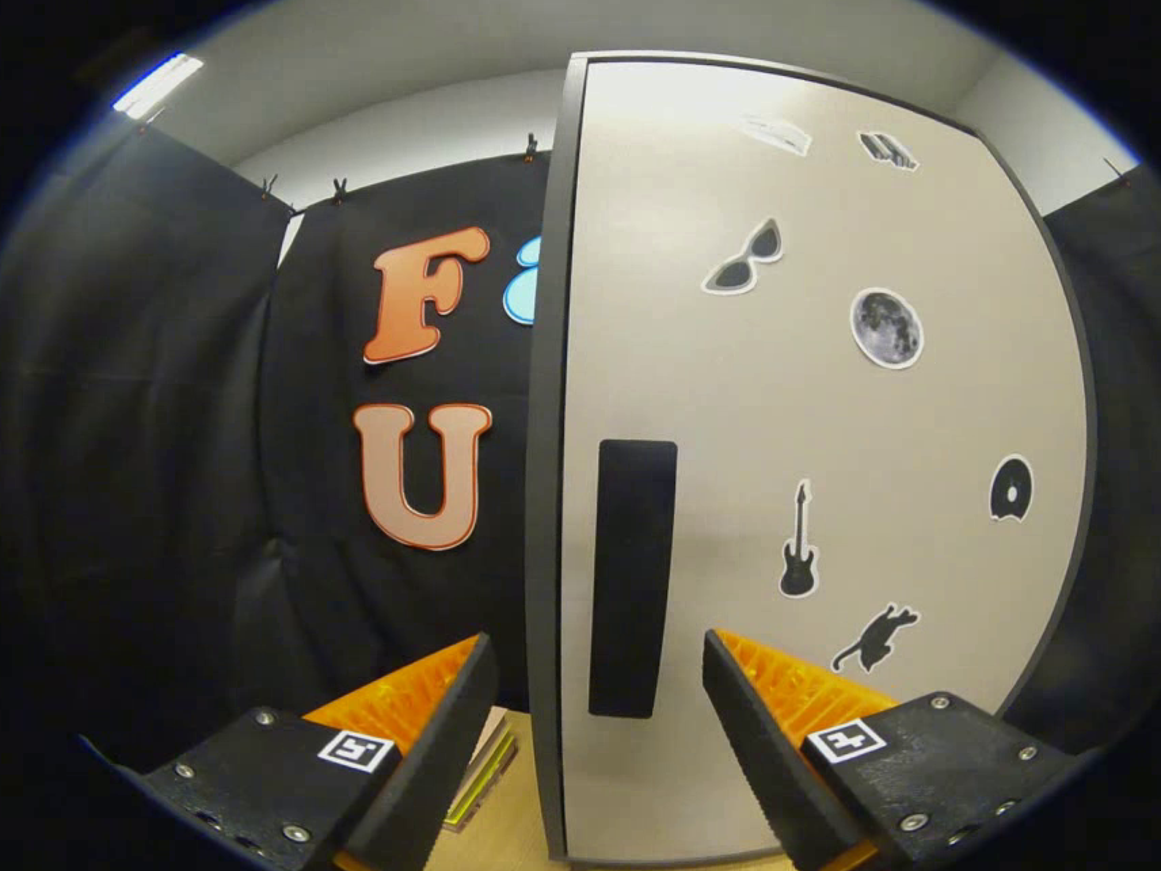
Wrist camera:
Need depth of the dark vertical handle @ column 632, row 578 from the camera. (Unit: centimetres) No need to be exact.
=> Roughly 17 cm from the viewpoint.
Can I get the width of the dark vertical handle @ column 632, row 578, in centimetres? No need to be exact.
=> Maybe 3 cm.
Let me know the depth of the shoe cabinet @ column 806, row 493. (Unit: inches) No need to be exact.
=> Close to 7 in.
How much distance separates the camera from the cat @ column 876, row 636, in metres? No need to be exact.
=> The camera is 0.19 m from the cat @ column 876, row 636.
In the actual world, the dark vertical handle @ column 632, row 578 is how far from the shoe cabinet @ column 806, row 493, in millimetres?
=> Straight line: 91 mm.
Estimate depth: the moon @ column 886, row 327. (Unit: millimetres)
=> Roughly 182 mm.
